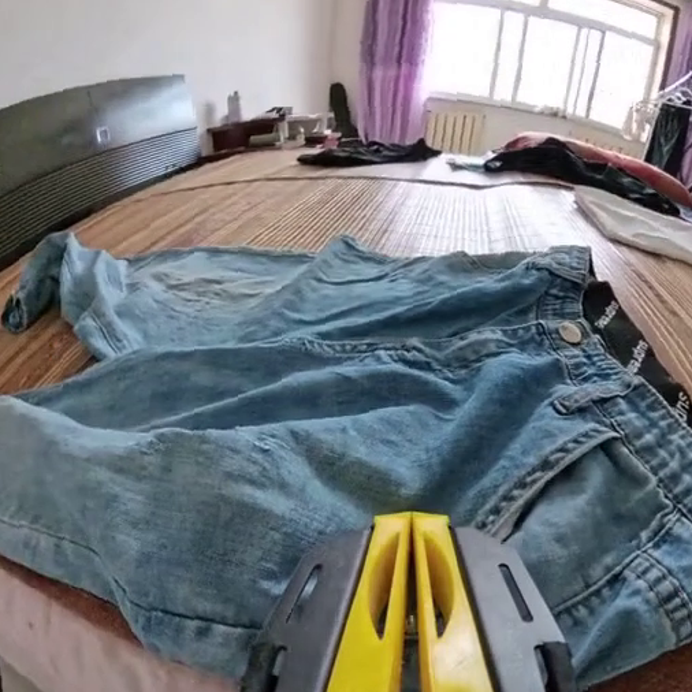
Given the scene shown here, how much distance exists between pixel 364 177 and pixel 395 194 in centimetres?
29.9

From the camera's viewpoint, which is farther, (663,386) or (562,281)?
(562,281)

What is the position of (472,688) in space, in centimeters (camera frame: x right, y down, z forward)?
(2.0, 5.8, 4.6)

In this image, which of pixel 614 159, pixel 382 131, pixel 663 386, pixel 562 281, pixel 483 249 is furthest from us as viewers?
pixel 382 131

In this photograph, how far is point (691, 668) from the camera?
90mm

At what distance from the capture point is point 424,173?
1355mm

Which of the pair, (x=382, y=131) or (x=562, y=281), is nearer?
(x=562, y=281)

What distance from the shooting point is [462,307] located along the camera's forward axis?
0.390 metres

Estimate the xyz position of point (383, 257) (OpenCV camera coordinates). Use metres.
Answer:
(0.049, -0.123, 0.545)

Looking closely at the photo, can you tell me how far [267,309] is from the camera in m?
0.440

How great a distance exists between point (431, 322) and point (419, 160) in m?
1.544

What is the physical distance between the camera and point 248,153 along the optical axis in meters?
2.500

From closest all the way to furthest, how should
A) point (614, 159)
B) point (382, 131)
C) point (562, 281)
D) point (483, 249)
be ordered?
point (562, 281), point (483, 249), point (614, 159), point (382, 131)

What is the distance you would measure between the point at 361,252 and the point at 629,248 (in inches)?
21.98

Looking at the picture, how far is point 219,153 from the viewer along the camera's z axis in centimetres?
270.8

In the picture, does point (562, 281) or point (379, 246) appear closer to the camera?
point (562, 281)

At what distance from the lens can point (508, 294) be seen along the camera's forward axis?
391 mm

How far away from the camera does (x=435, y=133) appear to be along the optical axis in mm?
4608

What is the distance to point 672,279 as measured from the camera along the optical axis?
54.5cm

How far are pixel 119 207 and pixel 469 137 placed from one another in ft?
14.204

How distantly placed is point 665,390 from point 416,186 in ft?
3.258

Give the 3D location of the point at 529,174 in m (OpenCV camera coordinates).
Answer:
(0.612, -0.657, 1.276)

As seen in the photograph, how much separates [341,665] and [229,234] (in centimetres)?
83.1
